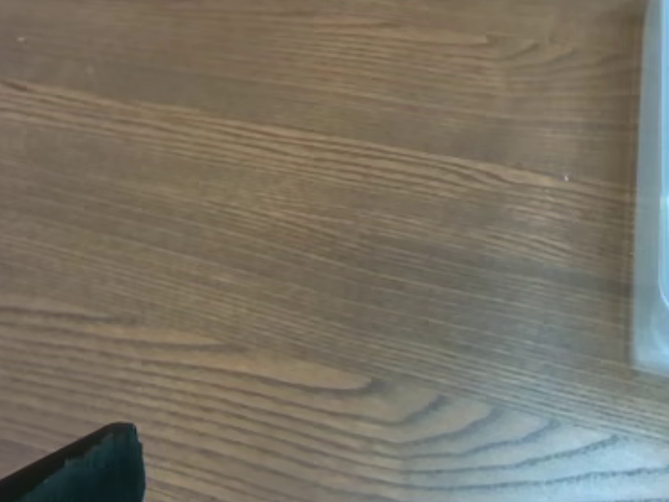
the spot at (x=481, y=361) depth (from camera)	32.0 cm
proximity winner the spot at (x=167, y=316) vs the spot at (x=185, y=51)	the spot at (x=167, y=316)
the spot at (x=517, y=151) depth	38.4 cm
